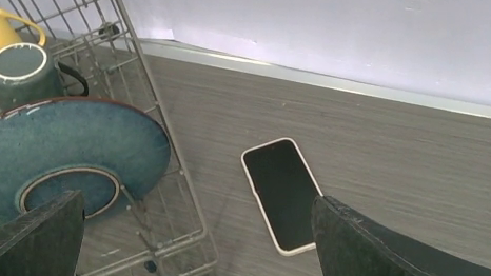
> Where's the teal mug relative to the claw, left or right?
Left.
> Work out how far left or right the teal plate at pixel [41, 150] is from the claw. No need to be exact.
13 centimeters left.
> lateral offset of the phone from the gripper fingers? No need to be exact.
10 centimeters right.
> The dish rack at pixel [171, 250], left of the hand or right of it?
Left.
